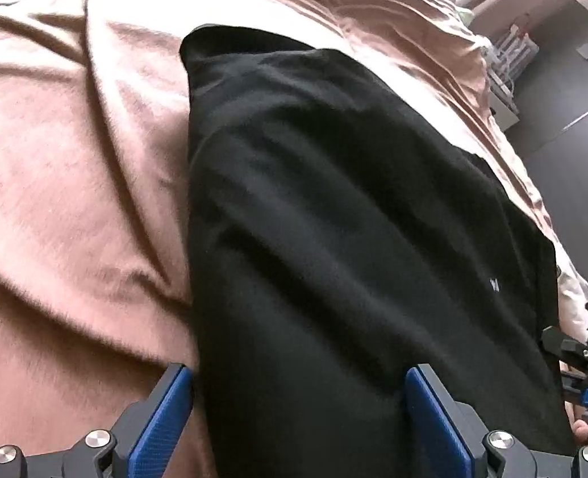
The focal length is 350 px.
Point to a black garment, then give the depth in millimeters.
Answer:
(340, 232), 119 millimeters

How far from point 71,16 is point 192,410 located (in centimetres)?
25.7

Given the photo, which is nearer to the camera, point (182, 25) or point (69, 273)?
point (69, 273)

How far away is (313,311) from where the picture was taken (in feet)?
0.336

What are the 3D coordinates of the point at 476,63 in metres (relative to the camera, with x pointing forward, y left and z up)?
(0.570, -0.364, 0.364)

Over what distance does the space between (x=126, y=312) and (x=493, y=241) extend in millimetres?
175

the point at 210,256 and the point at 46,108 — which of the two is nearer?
the point at 210,256

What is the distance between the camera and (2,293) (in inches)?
3.64

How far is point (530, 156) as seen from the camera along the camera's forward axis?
1.304 metres

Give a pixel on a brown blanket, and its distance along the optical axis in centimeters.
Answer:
(8,176), 11.4 centimeters

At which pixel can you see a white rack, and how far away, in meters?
(508, 61), 1.222 meters

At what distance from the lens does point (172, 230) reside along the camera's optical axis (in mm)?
139

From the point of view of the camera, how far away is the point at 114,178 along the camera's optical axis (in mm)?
140

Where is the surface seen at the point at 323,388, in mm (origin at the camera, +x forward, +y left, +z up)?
(94, -9, -43)

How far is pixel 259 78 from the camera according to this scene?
0.436 ft

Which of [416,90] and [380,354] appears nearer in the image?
[380,354]

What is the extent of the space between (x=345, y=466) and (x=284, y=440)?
2.1cm

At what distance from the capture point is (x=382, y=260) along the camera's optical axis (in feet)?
0.401

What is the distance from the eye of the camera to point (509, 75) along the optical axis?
4.170 ft

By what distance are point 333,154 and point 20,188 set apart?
13.3 cm
